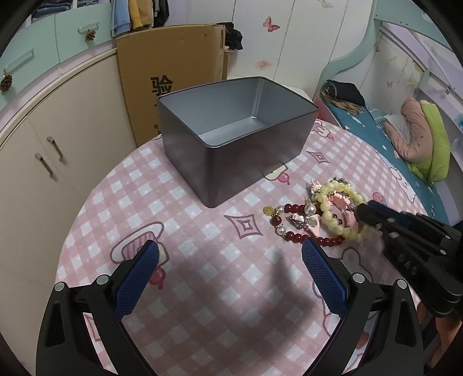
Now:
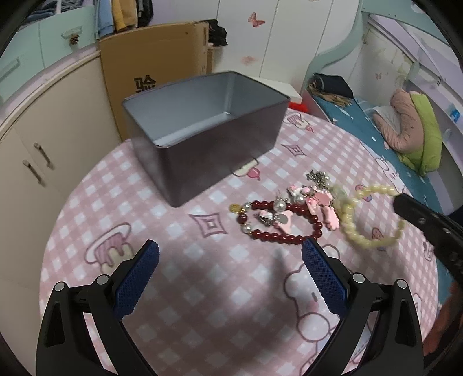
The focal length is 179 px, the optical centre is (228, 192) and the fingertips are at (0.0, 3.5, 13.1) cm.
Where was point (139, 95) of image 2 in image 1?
[172, 93]
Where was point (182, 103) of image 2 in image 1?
[214, 104]
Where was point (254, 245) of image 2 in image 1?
[287, 246]
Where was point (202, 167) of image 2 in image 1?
[236, 169]
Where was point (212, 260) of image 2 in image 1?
[248, 260]
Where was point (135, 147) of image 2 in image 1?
[166, 145]
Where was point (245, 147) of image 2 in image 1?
[274, 152]
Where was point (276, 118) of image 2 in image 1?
[307, 126]
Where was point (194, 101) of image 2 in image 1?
[225, 104]
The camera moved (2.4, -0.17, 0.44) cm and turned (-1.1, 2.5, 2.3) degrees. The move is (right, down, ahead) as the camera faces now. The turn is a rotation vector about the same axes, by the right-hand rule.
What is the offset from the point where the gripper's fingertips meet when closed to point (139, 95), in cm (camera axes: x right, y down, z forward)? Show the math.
Match in image 1: (172, 93)
Lens distortion: too large to triangulate
Depth: about 13.6 cm
Right of the camera: about -8.4 cm
Down from the camera: about -9.3 cm
Offset = (right, down, depth) - fingertips = (-8.4, -9.3, 13.6) - (0.0, 3.5, 13.1) = (-8.4, -12.8, 0.5) cm
Is that point where the fingertips would close? no
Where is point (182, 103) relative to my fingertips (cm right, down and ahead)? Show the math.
Match in image 1: (214, 104)
Lens distortion: too large to triangulate
Depth: about 18.1 cm
Right of the camera: about -5.2 cm
Down from the camera: about -10.2 cm
Offset = (right, down, depth) - fingertips = (-5.2, -10.2, 18.1) - (0.0, 3.5, 13.1) = (-5.2, -13.7, 5.0) cm
Is that point where the fingertips would close? no
